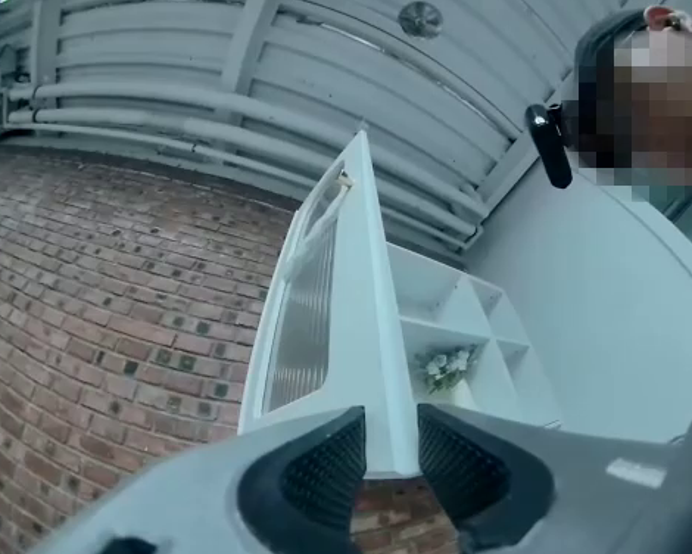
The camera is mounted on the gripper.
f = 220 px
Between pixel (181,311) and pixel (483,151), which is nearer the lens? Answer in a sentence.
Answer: That's pixel (181,311).
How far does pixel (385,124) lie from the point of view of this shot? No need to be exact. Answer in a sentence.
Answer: That's 1318 millimetres.
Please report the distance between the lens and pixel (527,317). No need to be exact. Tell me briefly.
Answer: Maybe 1032 millimetres.
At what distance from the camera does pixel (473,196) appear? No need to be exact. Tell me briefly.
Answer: Roughly 1429 millimetres from the viewpoint.
